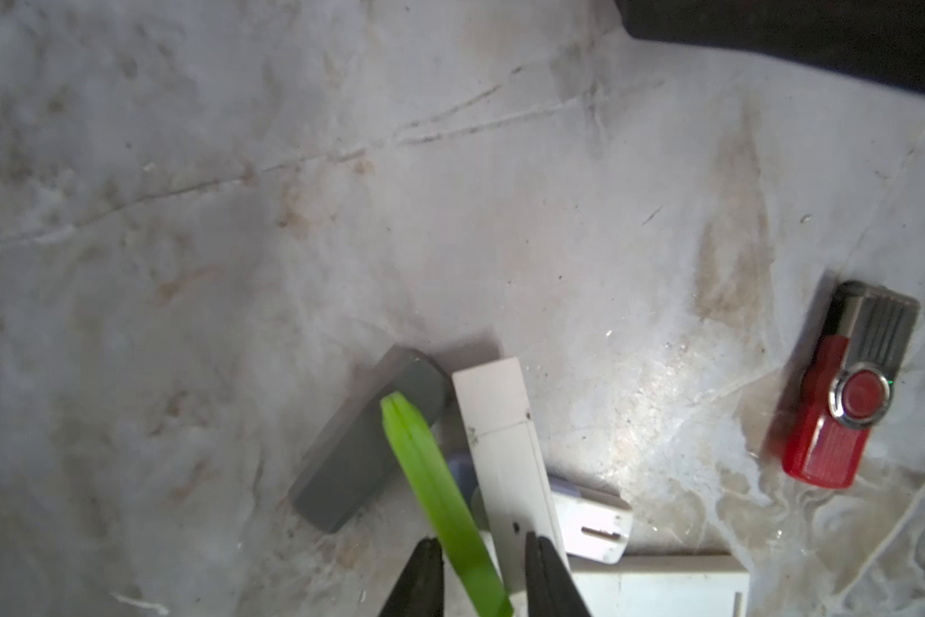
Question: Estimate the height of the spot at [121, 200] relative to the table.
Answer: Roughly 0.0 in

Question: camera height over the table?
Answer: Roughly 4.1 in

